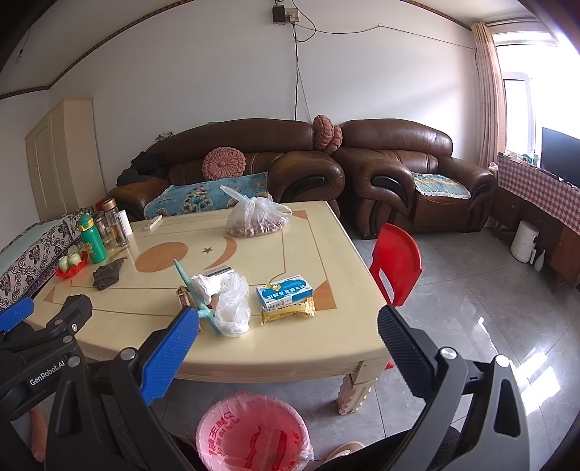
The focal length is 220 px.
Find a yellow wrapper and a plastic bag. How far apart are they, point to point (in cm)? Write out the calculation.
Yellow wrapper: at (307, 308), depth: about 43.0 cm
Plastic bag: at (254, 216), depth: about 74.9 cm
Gap across the image: about 26.7 cm
Depth gap = 74.9 - 43.0 = 31.9 cm
Distance = sqrt(gap across the image^2 + depth gap^2) = sqrt(26.7^2 + 31.9^2) = 41.6 cm
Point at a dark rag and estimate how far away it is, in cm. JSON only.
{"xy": [105, 275], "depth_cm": 53.7}
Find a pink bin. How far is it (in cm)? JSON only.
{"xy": [248, 430], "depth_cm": 49.2}
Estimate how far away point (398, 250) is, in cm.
66.3
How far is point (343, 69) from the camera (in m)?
1.673
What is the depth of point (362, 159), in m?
1.396
